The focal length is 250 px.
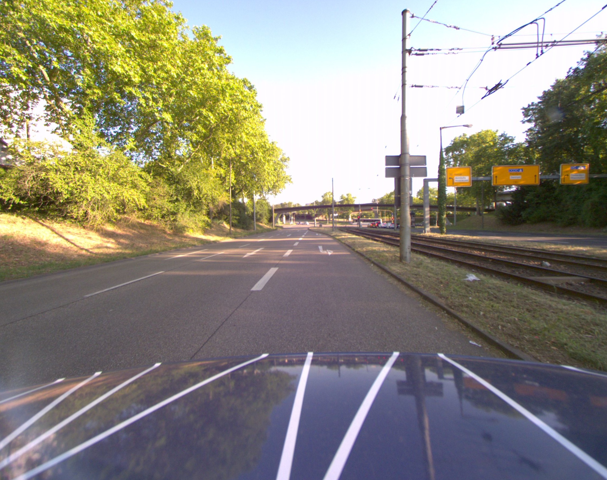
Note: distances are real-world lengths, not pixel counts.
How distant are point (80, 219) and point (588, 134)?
45.6 metres

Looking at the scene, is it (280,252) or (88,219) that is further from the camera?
(88,219)

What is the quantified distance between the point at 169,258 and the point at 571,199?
4394 centimetres

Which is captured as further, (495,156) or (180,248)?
(495,156)

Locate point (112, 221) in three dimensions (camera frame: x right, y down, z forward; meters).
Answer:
(-12.09, -1.19, 16.38)

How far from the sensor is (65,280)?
8.75 metres

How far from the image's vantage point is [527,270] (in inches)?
300

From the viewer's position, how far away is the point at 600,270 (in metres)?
7.86

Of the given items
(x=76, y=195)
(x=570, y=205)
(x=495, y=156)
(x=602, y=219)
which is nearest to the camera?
(x=76, y=195)

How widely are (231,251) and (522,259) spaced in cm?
1454

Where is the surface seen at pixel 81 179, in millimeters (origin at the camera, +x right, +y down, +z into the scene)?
(-11971, -3285, 13881)

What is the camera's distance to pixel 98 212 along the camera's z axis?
15.3 metres

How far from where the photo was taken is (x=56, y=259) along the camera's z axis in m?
11.6

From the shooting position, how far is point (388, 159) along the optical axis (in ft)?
26.4

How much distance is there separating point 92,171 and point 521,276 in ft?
74.7

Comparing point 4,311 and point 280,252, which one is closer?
point 4,311

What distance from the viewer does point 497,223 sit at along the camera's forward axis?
4262cm

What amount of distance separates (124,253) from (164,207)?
10.4 m

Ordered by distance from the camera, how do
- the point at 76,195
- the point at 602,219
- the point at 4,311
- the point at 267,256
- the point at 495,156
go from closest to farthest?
1. the point at 4,311
2. the point at 267,256
3. the point at 76,195
4. the point at 602,219
5. the point at 495,156

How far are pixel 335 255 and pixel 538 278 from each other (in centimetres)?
751

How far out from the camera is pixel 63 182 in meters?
13.4

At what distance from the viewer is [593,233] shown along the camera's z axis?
2474 cm

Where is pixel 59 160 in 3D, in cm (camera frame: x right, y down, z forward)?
(-1415, -463, 1492)
